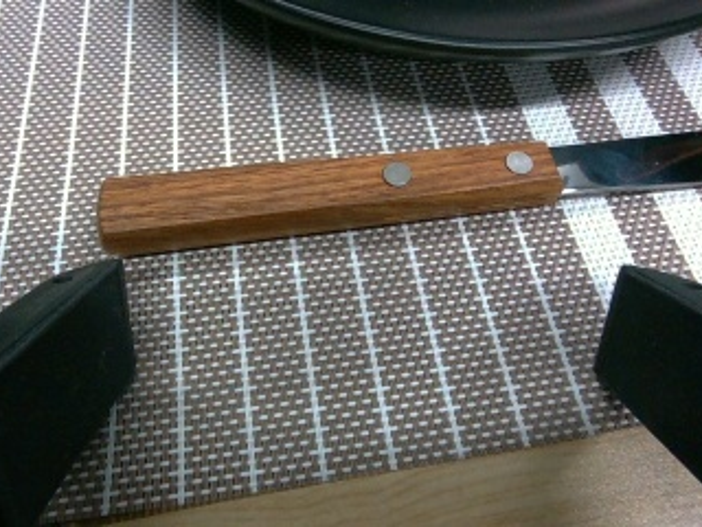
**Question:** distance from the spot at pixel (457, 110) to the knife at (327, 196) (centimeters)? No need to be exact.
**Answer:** Close to 5cm.

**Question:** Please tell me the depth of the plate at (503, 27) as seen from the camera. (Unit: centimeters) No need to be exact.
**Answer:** The depth is 11cm.

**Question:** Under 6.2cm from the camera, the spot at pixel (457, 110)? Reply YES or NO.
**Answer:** NO

